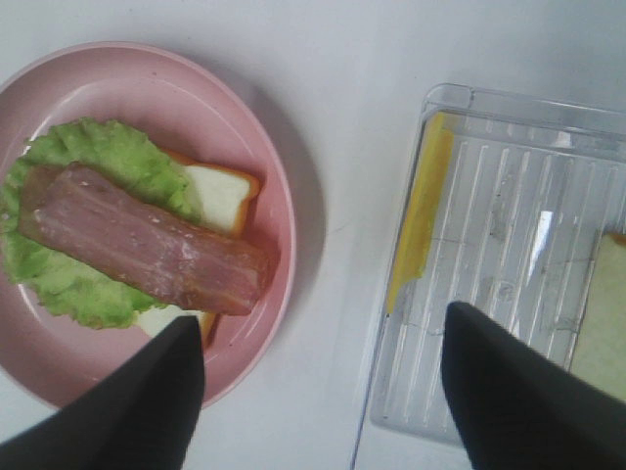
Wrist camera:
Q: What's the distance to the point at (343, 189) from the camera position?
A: The camera is 28.0cm from the point at (343, 189).
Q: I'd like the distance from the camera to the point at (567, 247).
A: Around 26.6cm.
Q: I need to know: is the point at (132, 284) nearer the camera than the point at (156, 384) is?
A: No
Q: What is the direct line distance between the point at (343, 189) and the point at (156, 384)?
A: About 20.2cm.
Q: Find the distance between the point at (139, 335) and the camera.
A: 29.8cm.
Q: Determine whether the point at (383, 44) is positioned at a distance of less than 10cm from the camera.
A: No
